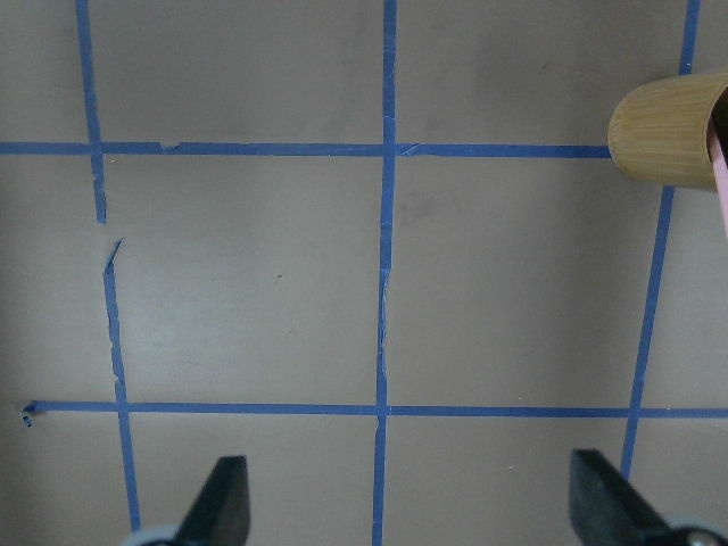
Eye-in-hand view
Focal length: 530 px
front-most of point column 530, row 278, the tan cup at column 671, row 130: the tan cup at column 671, row 130
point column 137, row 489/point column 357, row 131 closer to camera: point column 357, row 131
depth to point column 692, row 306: 0.469 m
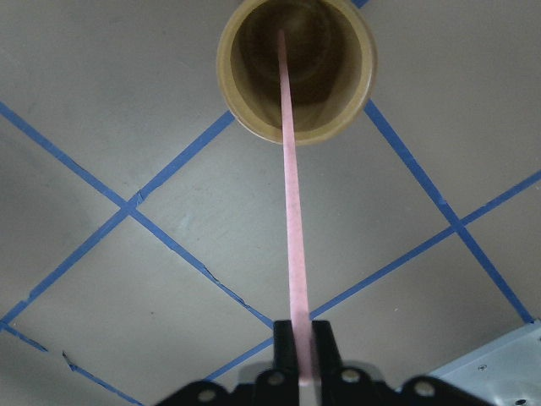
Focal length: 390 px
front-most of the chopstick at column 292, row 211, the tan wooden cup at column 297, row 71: the chopstick
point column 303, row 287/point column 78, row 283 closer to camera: point column 303, row 287
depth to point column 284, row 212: 0.393 m
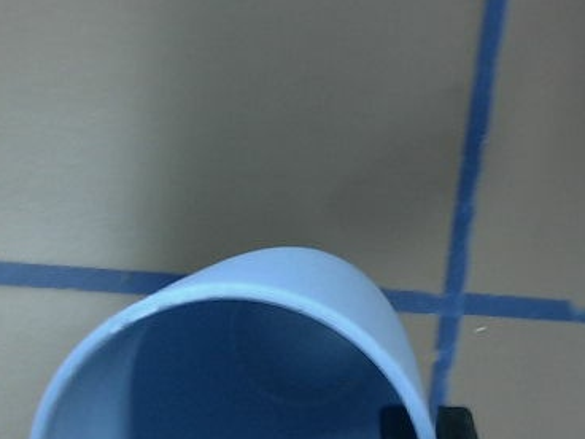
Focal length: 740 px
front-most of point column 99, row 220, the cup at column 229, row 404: the cup at column 229, row 404
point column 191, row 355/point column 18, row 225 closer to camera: point column 191, row 355
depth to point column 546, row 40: 0.303 m
